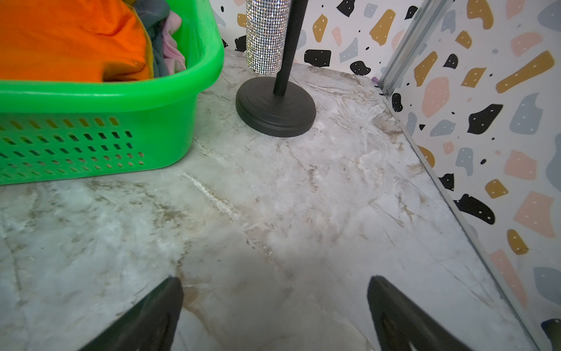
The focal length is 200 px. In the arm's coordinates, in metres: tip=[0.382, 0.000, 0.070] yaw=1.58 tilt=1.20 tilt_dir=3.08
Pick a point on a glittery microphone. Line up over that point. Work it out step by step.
Glittery microphone: at (267, 36)
Where the gripper would land: (263, 309)
Gap right in the picture ≈ -0.018 m, ignoring height (the point only appears right of the landing spot because of the viewpoint)
Gap up in the picture ≈ 0.182 m
Picture right, in the arm's axes = (cos(yaw), sin(yaw)) = (cos(1.58), sin(1.58)) = (-0.009, 1.000)
Picture up, in the arm's axes = (-sin(yaw), cos(yaw)) = (-1.000, -0.009)
Move = gap right × picture right + gap up × picture up = -0.018 × (-0.009, 1.000) + 0.182 × (-1.000, -0.009) = (-0.182, -0.020) m
Goal = tip + move = (0.382, 0.000) + (-0.182, -0.020) = (0.200, -0.020) m
Distance to move = √((-0.182)² + (-0.020)²) = 0.183 m
Lined up already (within 0.02 m)? 0.183 ≥ 0.02, so no
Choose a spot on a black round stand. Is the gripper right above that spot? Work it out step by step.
Black round stand: at (276, 106)
Where the gripper would land: (263, 309)
Gap right in the picture ≈ 0.003 m
Gap up in the picture ≈ 0.201 m
Picture right, in the arm's axes = (cos(yaw), sin(yaw)) = (cos(1.58), sin(1.58)) = (-0.009, 1.000)
Picture up, in the arm's axes = (-sin(yaw), cos(yaw)) = (-1.000, -0.009)
Move = gap right × picture right + gap up × picture up = 0.003 × (-0.009, 1.000) + 0.201 × (-1.000, -0.009) = (-0.201, 0.001) m
Goal = tip + move = (0.382, 0.000) + (-0.201, 0.001) = (0.181, 0.001) m
Distance to move = √((-0.201)² + 0.001²) = 0.201 m
Lined up (within 0.02 m)? 0.201 ≥ 0.02, so no
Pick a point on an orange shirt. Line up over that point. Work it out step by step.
Orange shirt: at (69, 36)
Where the gripper would land: (263, 309)
Gap right in the picture ≈ -0.182 m
Gap up in the picture ≈ 0.164 m
Picture right, in the arm's axes = (cos(yaw), sin(yaw)) = (cos(1.58), sin(1.58)) = (-0.009, 1.000)
Picture up, in the arm's axes = (-sin(yaw), cos(yaw)) = (-1.000, -0.009)
Move = gap right × picture right + gap up × picture up = -0.182 × (-0.009, 1.000) + 0.164 × (-1.000, -0.009) = (-0.162, -0.183) m
Goal = tip + move = (0.382, 0.000) + (-0.162, -0.183) = (0.220, -0.183) m
Distance to move = √((-0.162)² + (-0.183)²) = 0.244 m
Lined up already (within 0.02 m)? 0.244 ≥ 0.02, so no
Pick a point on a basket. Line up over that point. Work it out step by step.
Basket: at (91, 120)
Where the gripper would land: (263, 309)
Gap right in the picture ≈ -0.116 m
Gap up in the picture ≈ 0.074 m
Picture right, in the arm's axes = (cos(yaw), sin(yaw)) = (cos(1.58), sin(1.58)) = (-0.009, 1.000)
Picture up, in the arm's axes = (-sin(yaw), cos(yaw)) = (-1.000, -0.009)
Move = gap right × picture right + gap up × picture up = -0.116 × (-0.009, 1.000) + 0.074 × (-1.000, -0.009) = (-0.073, -0.117) m
Goal = tip + move = (0.382, 0.000) + (-0.073, -0.117) = (0.309, -0.117) m
Distance to move = √((-0.073)² + (-0.117)²) = 0.138 m
Lined up already (within 0.02 m)? 0.138 ≥ 0.02, so no
